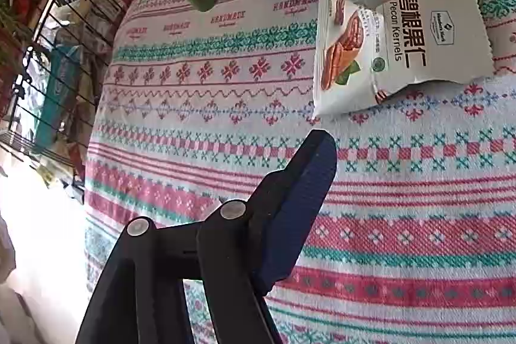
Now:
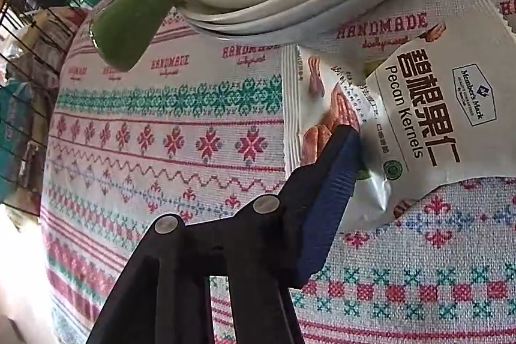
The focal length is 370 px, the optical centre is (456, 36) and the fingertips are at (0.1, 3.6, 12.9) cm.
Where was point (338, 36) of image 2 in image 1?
out of view
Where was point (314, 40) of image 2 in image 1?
out of view
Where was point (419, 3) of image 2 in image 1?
out of view
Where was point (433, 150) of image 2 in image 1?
[409, 56]
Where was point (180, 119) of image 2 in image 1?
[236, 54]
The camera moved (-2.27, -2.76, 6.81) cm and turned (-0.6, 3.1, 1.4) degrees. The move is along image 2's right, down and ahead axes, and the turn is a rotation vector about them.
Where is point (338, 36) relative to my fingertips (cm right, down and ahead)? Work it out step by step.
Match in image 1: out of view, so can't triangulate
Depth by eye ≈ 14.4 cm
Right of the camera ≈ -4.8 cm
Down from the camera ≈ 0.0 cm
From the fingertips = (right, down, depth) - fingertips = (-4.8, 0.0, 14.4) - (0.1, 3.6, 12.9) = (-4.9, -3.6, 1.5) cm
If I closed now, would that point be between the fingertips? no
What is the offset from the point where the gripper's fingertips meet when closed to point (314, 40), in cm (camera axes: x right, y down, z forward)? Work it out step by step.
Match in image 1: out of view, so can't triangulate
Depth by eye ≈ 13.9 cm
Right of the camera ≈ -5.6 cm
Down from the camera ≈ 0.1 cm
From the fingertips = (right, down, depth) - fingertips = (-5.6, 0.1, 13.9) - (0.1, 3.6, 12.9) = (-5.7, -3.5, 1.0) cm
If I closed now, would that point be between the fingertips? no
